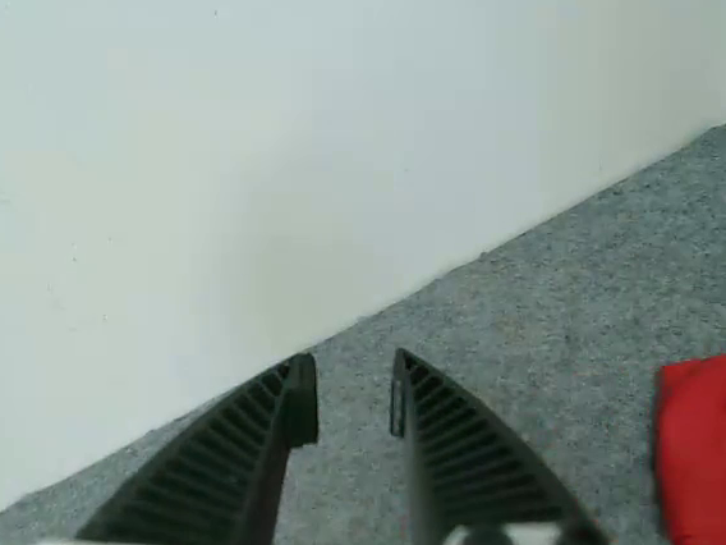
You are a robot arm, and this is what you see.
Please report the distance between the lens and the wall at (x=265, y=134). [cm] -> 40.9
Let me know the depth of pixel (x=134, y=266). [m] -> 0.413
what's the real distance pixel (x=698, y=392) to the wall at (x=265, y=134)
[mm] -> 352
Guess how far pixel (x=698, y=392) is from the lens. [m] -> 0.407
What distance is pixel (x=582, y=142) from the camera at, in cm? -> 58.0
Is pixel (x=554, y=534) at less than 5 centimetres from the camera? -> no
